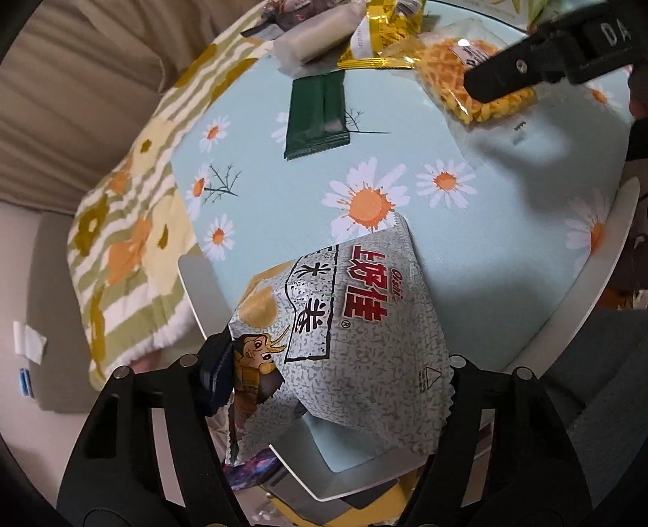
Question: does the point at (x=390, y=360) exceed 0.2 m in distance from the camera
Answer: No.

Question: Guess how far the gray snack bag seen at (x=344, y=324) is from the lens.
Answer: 0.077 m.

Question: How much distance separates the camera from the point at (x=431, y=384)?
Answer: 0.065 m.

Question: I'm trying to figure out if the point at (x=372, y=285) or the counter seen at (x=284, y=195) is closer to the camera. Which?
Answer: The point at (x=372, y=285).

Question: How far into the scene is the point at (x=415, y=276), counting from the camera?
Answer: 0.105 m.

